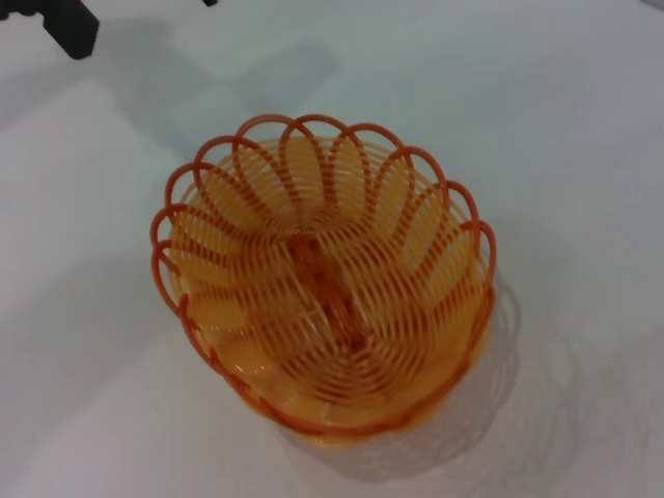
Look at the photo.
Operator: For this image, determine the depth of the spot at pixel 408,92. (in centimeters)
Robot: 43.7
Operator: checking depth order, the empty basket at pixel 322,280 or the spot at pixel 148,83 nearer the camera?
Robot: empty basket at pixel 322,280
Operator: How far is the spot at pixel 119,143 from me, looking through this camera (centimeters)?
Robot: 43.1
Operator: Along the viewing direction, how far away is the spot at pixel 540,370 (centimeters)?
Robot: 28.2
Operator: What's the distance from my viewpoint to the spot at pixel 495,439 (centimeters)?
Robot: 26.2
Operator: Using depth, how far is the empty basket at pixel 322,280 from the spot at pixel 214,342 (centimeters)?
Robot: 6.3
